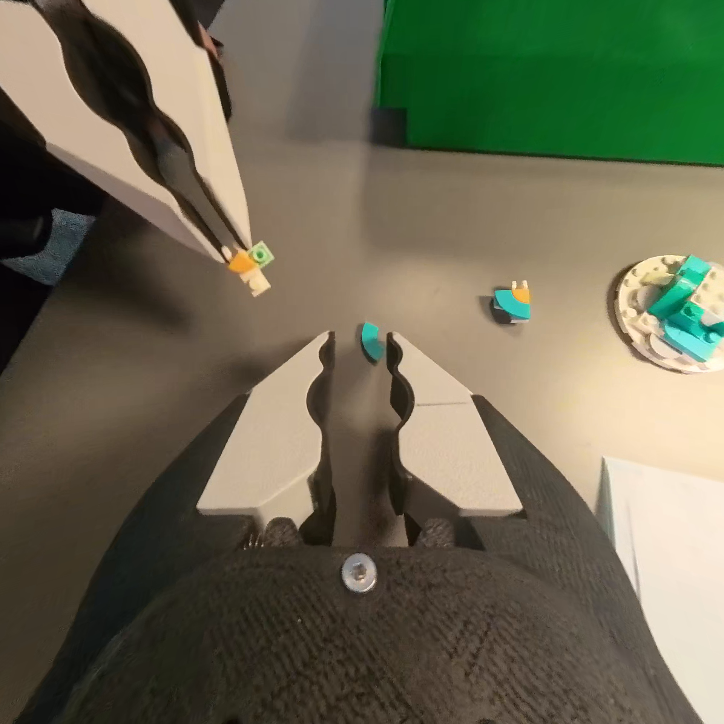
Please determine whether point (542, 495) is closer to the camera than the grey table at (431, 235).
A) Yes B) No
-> A
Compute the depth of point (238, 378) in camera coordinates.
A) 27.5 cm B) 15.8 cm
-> B
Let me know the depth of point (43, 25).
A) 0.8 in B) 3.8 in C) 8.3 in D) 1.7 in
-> B
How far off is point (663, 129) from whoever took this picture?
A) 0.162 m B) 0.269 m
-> A
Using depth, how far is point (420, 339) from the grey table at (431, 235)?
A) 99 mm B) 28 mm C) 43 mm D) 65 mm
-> D
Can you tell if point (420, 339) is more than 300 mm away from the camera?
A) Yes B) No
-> B
